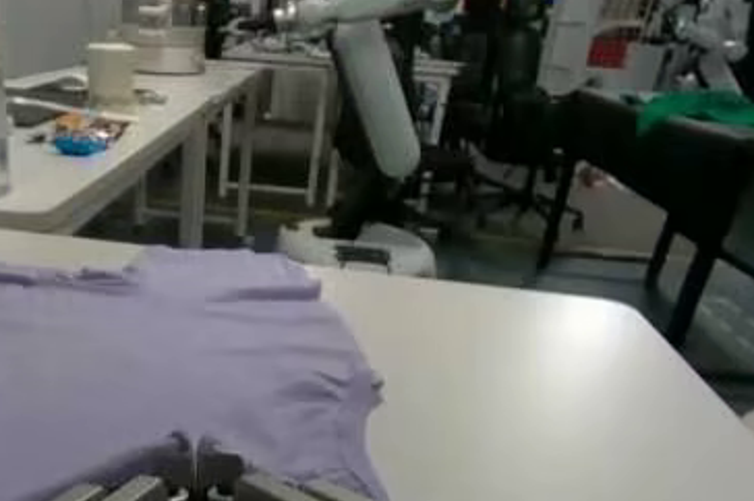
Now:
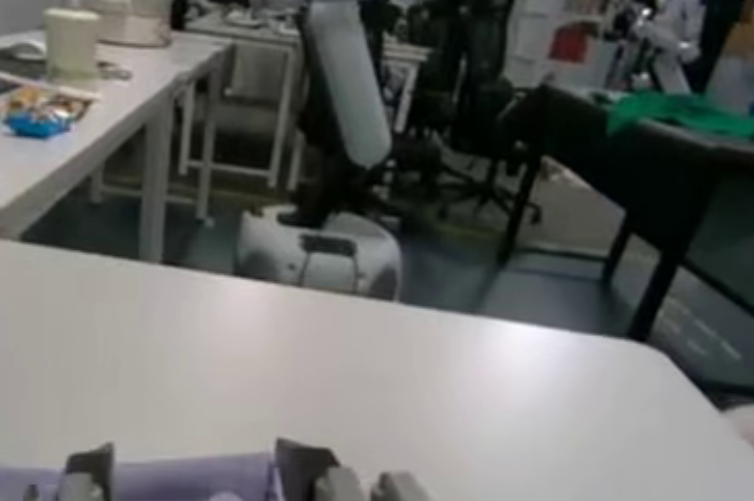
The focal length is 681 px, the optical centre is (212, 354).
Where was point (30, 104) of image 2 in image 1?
[73, 127]
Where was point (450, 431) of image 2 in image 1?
[426, 369]
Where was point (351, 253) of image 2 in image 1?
[385, 261]
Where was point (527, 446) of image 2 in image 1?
[492, 378]
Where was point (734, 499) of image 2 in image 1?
[671, 414]
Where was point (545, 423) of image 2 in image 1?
[513, 362]
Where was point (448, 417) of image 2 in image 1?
[426, 359]
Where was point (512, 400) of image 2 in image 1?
[486, 346]
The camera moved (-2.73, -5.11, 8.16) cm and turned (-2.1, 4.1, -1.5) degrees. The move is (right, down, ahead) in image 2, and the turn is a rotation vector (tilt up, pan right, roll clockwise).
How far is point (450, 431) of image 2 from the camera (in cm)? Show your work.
In image 1: (426, 369)
Lens distortion: small
With the camera's turn undone = (426, 369) rotated by (2.1, -4.1, 1.5) degrees = (373, 349)
Parallax in y = 349 - 431 = -82 px
Pixels from centre = 349 - 354 = -5 px
Depth = (focal length * move down - pixels from centre * move ahead) / parallax = (681 * (-5.11) - (-5) * 8.16) / (-82) = (-3479.91 - (-40.8)) / (-82) = -3439.11 / (-82) = 41.9 cm
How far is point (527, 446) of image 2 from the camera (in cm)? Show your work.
In image 1: (492, 378)
Lens distortion: small
With the camera's turn undone = (492, 378) rotated by (2.1, -4.1, 1.5) degrees = (436, 359)
Parallax in x = 436 - 527 = -91 px
Pixels from centre = 436 - 212 = 224 px
Depth = (focal length * move right - pixels from centre * move ahead) / parallax = (681 * (-2.73) - 224 * 8.16) / (-91) = (-1859.13 - 1827.84) / (-91) = -3686.97 / (-91) = 40.5 cm
